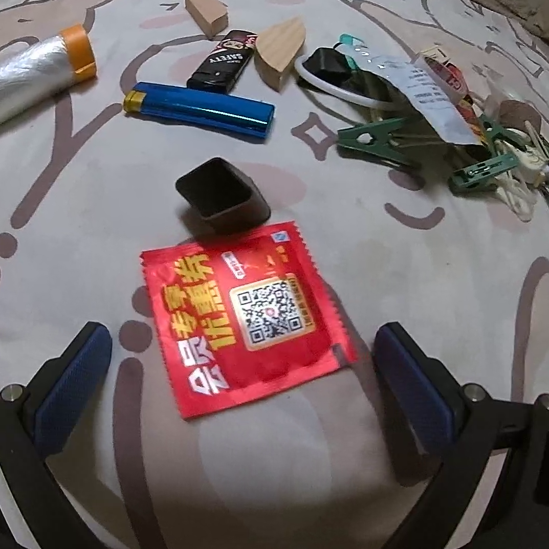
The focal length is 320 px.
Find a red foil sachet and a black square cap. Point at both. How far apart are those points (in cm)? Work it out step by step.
Red foil sachet: at (243, 324), depth ≈ 10.8 cm
Black square cap: at (221, 197), depth ≈ 11.4 cm
Difference in the image plane ≈ 4.6 cm
Depth difference = 11.4 - 10.8 = 0.6 cm
Distance = √(difference in the image plane² + depth difference²) = √(4.6² + 0.6²) = 4.6 cm
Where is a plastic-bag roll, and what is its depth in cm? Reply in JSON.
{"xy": [34, 73], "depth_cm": 14.7}
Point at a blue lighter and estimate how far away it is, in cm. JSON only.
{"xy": [200, 110], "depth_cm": 15.5}
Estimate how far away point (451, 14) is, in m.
0.349
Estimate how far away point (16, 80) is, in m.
0.141
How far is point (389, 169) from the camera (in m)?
0.154
